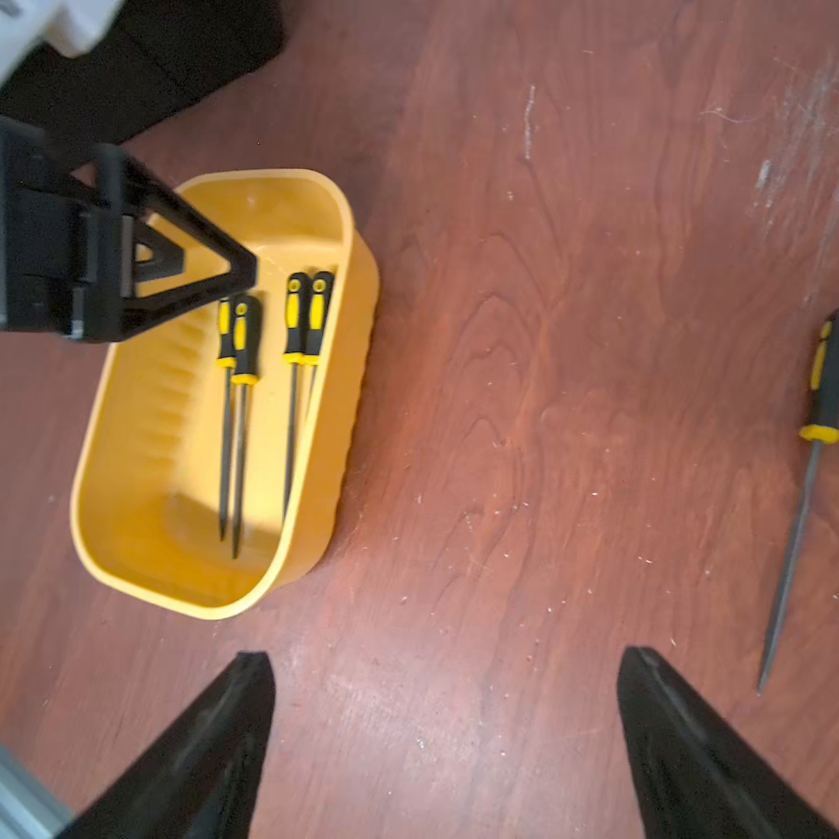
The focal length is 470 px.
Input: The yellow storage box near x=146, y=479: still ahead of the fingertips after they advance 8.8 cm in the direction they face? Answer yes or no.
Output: Yes.
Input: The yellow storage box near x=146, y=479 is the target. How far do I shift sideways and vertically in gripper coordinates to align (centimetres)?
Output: The gripper should go 21.3 cm left and 9.8 cm down.
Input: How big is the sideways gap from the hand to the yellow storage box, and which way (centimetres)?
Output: Estimate: 21.3 cm left.
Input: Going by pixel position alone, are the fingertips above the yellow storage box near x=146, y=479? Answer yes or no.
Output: No.
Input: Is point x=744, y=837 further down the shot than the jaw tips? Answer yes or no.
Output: Yes.
